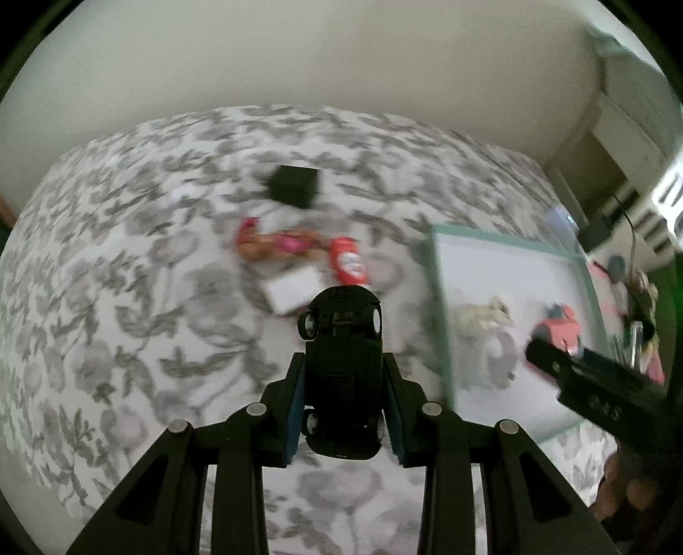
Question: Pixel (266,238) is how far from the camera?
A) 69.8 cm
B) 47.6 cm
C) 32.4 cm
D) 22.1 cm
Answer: D) 22.1 cm

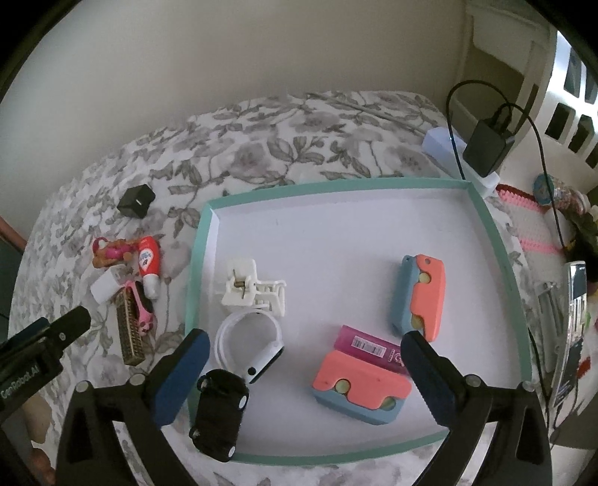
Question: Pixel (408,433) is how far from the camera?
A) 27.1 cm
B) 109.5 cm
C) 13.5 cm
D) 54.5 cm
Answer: C) 13.5 cm

